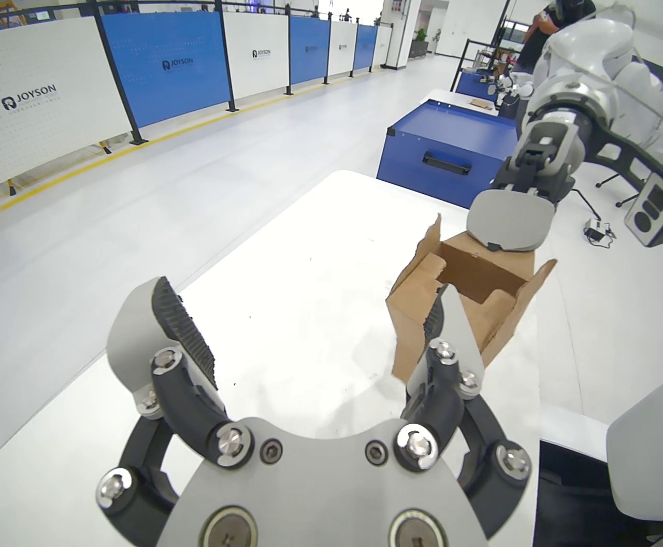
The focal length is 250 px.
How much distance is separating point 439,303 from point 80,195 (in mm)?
2620

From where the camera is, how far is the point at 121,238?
1.508 metres

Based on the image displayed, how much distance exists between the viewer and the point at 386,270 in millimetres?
515

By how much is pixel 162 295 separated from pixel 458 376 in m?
0.109

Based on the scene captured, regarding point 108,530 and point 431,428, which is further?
point 108,530

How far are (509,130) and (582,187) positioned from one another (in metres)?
2.673

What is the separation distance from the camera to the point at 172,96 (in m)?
2.601

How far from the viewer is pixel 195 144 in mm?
2521

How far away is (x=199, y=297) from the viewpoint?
0.431 m

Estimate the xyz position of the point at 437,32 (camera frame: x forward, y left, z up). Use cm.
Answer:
(515.3, -259.9, 558.4)

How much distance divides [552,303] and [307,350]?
1.751m

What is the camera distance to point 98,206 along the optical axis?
5.595 feet

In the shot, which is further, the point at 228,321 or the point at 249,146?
the point at 249,146

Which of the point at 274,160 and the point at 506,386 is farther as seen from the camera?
the point at 274,160

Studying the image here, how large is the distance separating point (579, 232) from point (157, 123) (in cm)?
427.1

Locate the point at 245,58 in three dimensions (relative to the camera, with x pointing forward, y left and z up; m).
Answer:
(3.135, 1.021, 2.952)

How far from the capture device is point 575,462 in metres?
0.581

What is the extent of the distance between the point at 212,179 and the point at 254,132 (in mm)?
1178

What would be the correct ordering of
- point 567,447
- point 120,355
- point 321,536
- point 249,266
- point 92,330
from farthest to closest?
point 92,330 > point 567,447 > point 249,266 > point 120,355 > point 321,536

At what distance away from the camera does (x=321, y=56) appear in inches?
165.21

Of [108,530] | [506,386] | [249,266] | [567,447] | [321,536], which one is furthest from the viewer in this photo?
[567,447]

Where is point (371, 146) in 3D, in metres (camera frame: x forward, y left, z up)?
(2.814, -0.560, 1.539)

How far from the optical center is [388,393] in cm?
35.0
